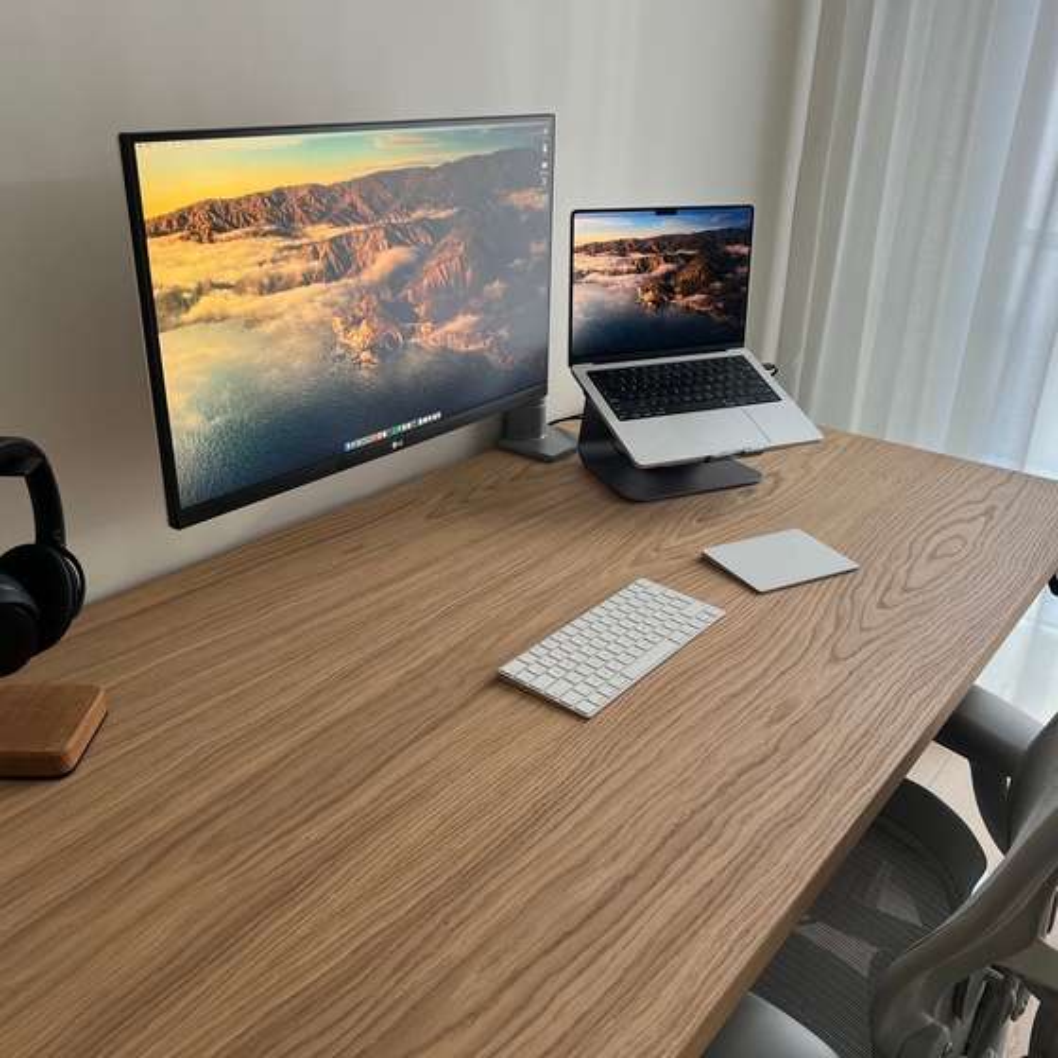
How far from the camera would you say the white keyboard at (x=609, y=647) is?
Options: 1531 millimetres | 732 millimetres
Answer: 1531 millimetres
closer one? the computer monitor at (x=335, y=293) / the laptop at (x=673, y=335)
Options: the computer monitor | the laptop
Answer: the computer monitor
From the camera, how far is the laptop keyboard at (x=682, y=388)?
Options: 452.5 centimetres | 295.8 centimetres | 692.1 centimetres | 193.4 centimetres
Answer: 193.4 centimetres
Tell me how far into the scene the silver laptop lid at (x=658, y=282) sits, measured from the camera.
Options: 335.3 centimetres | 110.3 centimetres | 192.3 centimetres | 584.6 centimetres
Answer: 192.3 centimetres
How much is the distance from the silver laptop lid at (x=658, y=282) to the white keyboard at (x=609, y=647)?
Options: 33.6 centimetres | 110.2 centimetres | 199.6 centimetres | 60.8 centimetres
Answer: 60.8 centimetres
